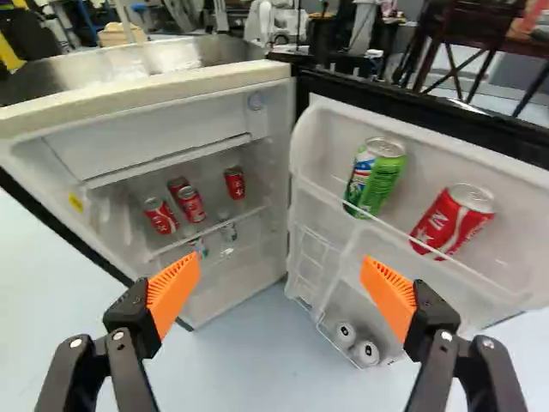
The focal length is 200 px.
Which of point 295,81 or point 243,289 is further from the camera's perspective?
point 243,289

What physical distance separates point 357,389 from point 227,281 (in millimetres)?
571

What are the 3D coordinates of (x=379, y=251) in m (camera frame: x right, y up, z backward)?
(0.168, -0.065, -0.356)

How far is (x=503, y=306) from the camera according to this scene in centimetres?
24.3

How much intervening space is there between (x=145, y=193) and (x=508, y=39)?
7.168 feet

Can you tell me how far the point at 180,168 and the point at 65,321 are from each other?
30.80 inches

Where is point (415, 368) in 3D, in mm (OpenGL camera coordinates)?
(460, -535, -698)

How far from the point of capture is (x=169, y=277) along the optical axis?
141 millimetres

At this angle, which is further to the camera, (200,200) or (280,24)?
(280,24)

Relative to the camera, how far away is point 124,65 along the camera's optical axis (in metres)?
0.355

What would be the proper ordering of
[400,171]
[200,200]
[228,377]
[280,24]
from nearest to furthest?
[400,171]
[200,200]
[228,377]
[280,24]

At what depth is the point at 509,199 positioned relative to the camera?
22.7 centimetres

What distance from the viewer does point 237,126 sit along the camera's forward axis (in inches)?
17.70

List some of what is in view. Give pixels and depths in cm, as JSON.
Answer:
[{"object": "fridge", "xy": [154, 107], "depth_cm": 28.0}, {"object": "red can", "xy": [454, 218], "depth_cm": 23.6}, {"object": "green can", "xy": [376, 177], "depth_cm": 27.7}]

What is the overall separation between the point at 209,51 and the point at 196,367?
91.1cm

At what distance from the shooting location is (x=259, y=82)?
33.0 cm

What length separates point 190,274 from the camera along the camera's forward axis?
0.161 m

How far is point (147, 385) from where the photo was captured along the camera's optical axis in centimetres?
8.2
